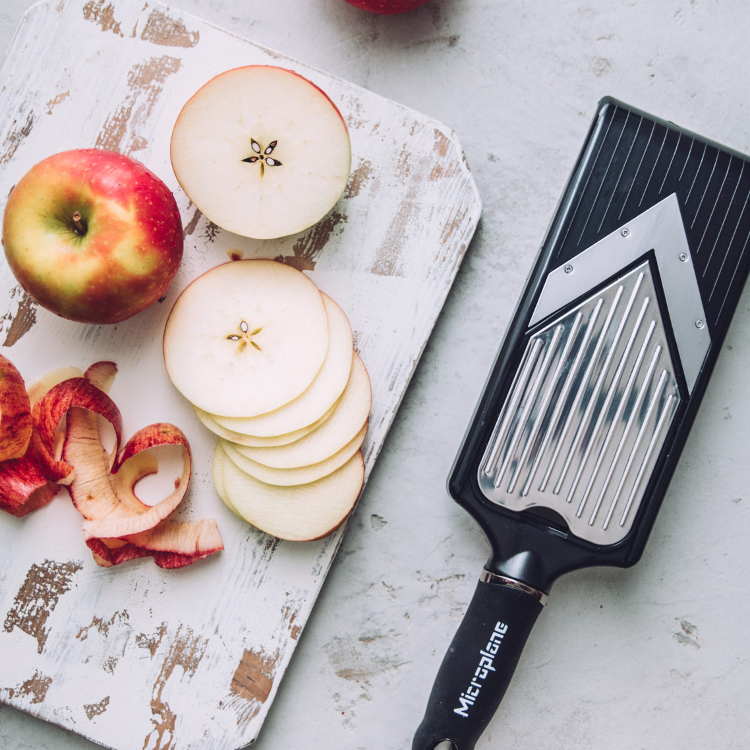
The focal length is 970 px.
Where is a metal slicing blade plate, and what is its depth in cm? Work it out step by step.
Pixel: (588, 412)
Edges: (550, 509), (645, 260)
Apparent size = √((645 - 550)² + (509 - 260)²) = 267 px
Physical size ≈ 12.3 cm
Distance from the camera = focal length × physical size / apparent size = 970 × 12.3 / 267 = 44.7 cm
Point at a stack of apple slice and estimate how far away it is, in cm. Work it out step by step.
Pixel: (274, 393)
Edges: (228, 263), (320, 536)
Apparent size = √((320 - 228)² + (536 - 263)²) = 288 px
Physical size ≈ 13.2 cm
Distance from the camera = focal length × physical size / apparent size = 970 × 13.2 / 288 = 44.5 cm
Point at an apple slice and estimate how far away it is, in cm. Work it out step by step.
Pixel: (262, 151)
Edges: (180, 115), (343, 189)
Apparent size = √((343 - 180)² + (189 - 115)²) = 179 px
Physical size ≈ 8.0 cm
Distance from the camera = focal length × physical size / apparent size = 970 × 8.0 / 179 = 43.4 cm
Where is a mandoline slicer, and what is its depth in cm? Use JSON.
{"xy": [591, 389], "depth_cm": 45.0}
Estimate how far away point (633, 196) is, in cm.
45.5
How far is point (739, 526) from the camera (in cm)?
48.6
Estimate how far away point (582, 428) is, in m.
0.448
